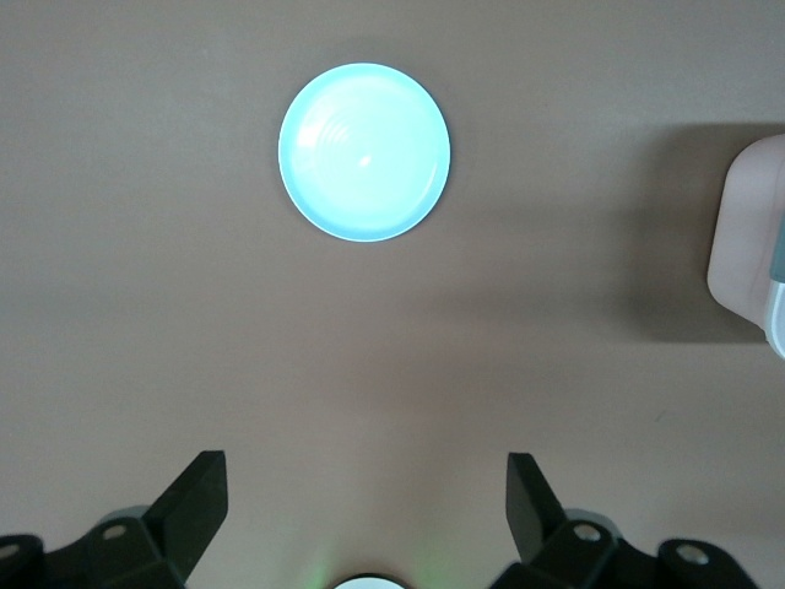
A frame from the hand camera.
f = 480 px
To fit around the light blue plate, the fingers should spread 18.5 cm.
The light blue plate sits 52.0 cm from the camera.
